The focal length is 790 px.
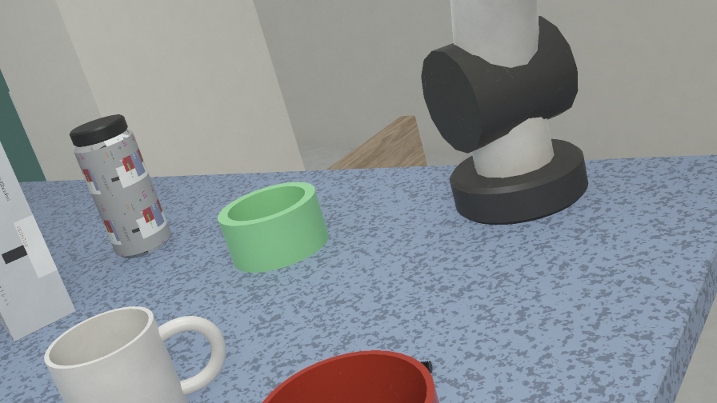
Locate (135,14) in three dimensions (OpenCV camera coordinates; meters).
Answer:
(-0.484, -0.406, 1.726)

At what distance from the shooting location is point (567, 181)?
2.188 ft

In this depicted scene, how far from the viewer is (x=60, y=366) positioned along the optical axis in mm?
479

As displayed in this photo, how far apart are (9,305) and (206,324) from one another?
0.29m

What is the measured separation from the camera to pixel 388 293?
620mm

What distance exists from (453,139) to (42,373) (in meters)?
0.40

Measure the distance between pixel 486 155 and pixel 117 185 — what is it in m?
0.38

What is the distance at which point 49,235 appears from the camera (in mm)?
1009

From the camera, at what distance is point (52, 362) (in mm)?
487

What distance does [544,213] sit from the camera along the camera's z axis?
66.6 cm

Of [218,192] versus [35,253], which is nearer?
[35,253]

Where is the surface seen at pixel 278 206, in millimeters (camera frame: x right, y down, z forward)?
(-79, 5, 790)

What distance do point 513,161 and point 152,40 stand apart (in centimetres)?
127.7

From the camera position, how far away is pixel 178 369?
0.59 m

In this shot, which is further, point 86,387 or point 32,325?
point 32,325

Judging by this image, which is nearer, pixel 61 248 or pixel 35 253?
pixel 35 253

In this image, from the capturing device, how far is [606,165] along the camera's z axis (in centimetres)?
73.9
